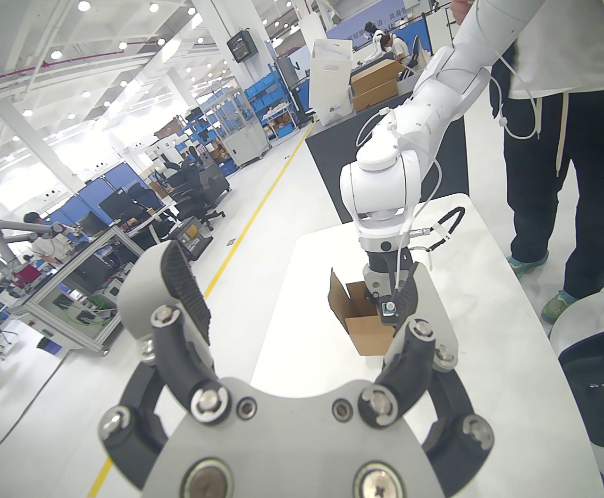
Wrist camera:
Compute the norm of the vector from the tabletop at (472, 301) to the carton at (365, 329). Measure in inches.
~9.5 inches

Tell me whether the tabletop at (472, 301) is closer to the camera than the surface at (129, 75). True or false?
True.

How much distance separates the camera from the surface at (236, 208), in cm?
Somewhere near 385.4 centimeters.

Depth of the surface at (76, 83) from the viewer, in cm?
Around 549.6 centimeters.

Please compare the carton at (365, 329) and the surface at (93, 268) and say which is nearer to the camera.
The carton at (365, 329) is closest.

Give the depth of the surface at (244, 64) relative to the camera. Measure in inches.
The depth is 244.3 inches.

